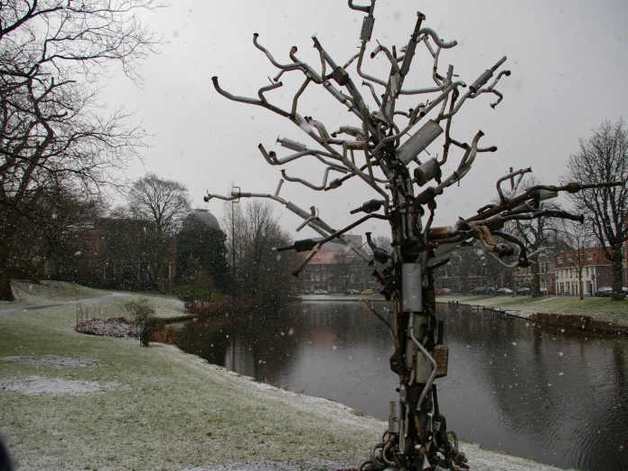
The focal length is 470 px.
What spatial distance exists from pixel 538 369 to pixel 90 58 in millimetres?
17973

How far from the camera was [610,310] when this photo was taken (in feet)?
96.7

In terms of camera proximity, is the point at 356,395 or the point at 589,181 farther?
the point at 589,181

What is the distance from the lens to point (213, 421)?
7.53 meters

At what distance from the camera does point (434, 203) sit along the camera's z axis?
3.62 m

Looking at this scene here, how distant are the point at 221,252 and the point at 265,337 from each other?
27.8 metres

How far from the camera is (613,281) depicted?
3287 cm

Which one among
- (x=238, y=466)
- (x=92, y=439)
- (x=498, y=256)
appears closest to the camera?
(x=498, y=256)

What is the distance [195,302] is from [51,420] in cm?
3718

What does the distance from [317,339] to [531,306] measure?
24995 mm

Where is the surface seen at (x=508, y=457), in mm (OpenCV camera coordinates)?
(3223, 3688, 7833)

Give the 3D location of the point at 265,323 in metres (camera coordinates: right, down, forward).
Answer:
(-3.65, 6.56, 35.16)

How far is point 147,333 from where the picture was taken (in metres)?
19.6

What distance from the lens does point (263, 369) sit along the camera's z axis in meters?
17.7

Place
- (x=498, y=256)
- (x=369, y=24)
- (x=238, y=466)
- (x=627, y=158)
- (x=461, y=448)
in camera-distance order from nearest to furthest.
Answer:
(x=498, y=256) < (x=369, y=24) < (x=238, y=466) < (x=461, y=448) < (x=627, y=158)

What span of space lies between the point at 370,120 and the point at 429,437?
2.51 metres

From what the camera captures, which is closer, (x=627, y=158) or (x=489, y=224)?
(x=489, y=224)

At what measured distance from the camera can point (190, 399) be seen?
30.3ft

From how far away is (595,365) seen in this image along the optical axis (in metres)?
17.7

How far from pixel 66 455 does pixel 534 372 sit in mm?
16103

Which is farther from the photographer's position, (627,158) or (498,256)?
(627,158)

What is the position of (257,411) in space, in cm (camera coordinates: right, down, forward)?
(-105, 329, 876)

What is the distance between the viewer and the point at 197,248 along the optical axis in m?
51.8
